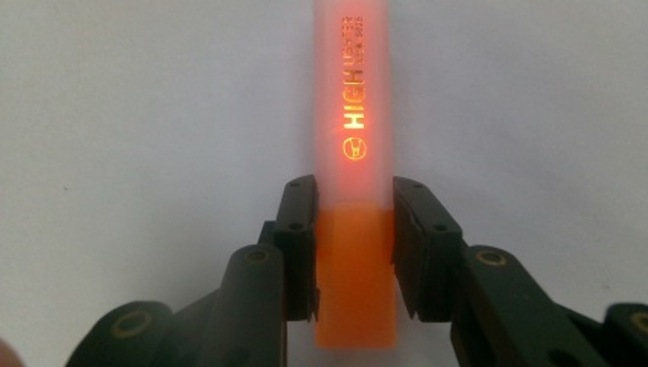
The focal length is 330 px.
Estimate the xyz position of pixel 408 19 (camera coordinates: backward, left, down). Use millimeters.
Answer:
(-137, -35, -68)

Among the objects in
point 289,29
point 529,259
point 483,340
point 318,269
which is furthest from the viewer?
point 289,29

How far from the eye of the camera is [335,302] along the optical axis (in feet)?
0.266

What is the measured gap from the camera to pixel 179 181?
0.414 feet

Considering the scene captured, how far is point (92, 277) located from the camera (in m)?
0.120

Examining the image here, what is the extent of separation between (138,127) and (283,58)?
2.52 inches

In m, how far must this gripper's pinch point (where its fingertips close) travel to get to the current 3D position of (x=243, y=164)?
0.044

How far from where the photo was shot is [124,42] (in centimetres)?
13.8

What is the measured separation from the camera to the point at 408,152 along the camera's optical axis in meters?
0.126

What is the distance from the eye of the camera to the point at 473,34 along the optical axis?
0.442 feet

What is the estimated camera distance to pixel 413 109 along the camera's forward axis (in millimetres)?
129

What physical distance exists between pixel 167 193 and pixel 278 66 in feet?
0.217

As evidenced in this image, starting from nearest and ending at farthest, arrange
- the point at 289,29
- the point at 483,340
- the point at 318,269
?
the point at 483,340, the point at 318,269, the point at 289,29

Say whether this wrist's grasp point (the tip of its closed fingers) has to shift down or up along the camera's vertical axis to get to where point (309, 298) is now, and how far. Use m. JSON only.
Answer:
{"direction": "down", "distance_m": 0.019}

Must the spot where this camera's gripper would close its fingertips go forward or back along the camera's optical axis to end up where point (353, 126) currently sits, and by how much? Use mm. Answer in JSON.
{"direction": "back", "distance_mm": 28}

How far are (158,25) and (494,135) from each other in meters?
0.144

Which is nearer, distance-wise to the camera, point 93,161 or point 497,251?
point 497,251

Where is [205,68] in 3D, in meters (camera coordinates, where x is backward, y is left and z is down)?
(-0.135, 0.048, -0.047)

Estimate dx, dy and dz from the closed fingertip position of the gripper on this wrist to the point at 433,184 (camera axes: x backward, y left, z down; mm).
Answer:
(-11, -32, -6)

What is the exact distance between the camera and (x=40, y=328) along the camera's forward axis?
4.62 inches

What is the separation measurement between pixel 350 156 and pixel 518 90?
0.089 meters

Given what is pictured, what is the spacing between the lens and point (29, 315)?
0.118m

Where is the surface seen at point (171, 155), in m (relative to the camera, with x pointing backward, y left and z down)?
(-0.128, 0.059, -0.011)

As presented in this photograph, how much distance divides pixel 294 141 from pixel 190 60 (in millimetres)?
56

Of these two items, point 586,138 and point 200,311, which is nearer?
point 200,311

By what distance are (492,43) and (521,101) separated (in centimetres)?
2.7

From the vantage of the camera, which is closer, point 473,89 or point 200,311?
point 200,311
